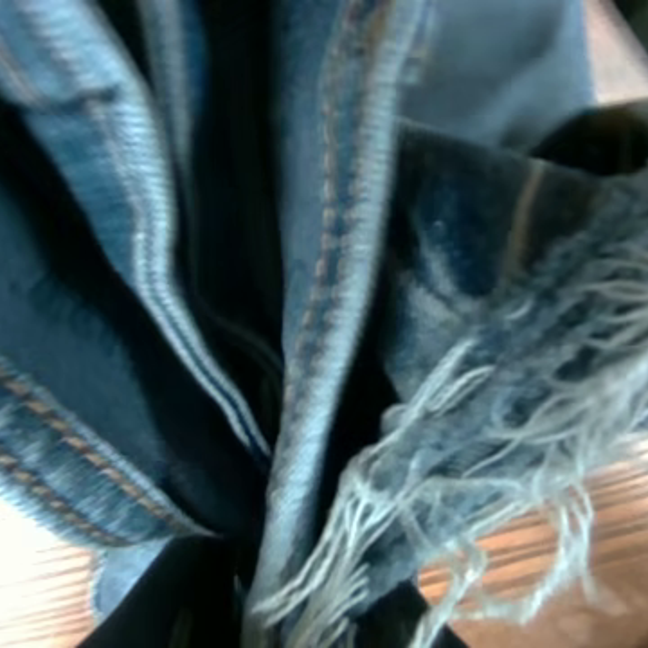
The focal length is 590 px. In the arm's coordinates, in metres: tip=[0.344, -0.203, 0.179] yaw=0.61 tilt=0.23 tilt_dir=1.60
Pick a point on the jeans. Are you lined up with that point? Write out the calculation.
Jeans: pixel (65, 270)
Spot straight below the gripper: (229, 292)
Gap right in the picture ≈ -0.067 m
Gap up in the picture ≈ 0.016 m
Picture right, in the arm's axes = (cos(yaw), sin(yaw)) = (cos(0.61), sin(0.61)) = (0.820, 0.573)
Picture up, in the arm's axes = (-sin(yaw), cos(yaw)) = (-0.573, 0.820)
Move = gap right × picture right + gap up × picture up = -0.067 × (0.820, 0.573) + 0.016 × (-0.573, 0.820) = (-0.064, -0.025) m
New position = tip + move = (0.344, -0.203) + (-0.064, -0.025) = (0.280, -0.228) m
Distance to move = √((-0.064)² + (-0.025)²) = 0.069 m
Lined up (within 0.02 m)? 0.069 ≥ 0.02, so no
